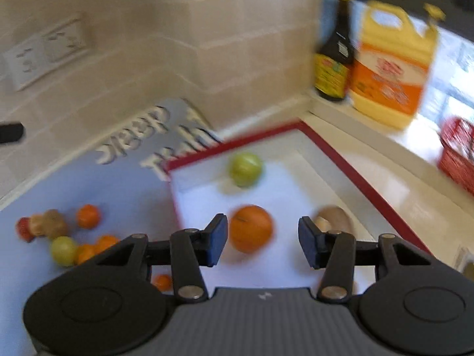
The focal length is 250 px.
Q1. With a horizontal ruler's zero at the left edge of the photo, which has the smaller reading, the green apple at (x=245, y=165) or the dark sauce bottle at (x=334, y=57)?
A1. The green apple

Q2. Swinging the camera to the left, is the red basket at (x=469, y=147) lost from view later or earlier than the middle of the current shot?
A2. Earlier

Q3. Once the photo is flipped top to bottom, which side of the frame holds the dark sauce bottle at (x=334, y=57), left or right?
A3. Right

